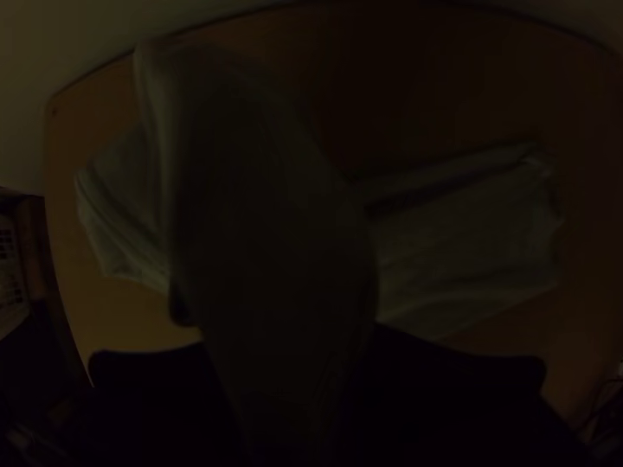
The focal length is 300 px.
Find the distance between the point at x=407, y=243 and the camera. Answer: I'd estimate 28.0 centimetres.
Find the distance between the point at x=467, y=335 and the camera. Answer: I'd estimate 29.4 centimetres.
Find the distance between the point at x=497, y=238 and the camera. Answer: I'd estimate 28.8 centimetres.
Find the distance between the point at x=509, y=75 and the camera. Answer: I'd estimate 30.2 centimetres.
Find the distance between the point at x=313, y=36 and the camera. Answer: I'd estimate 29.6 centimetres.
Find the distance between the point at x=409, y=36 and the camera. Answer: I'd estimate 29.7 centimetres.
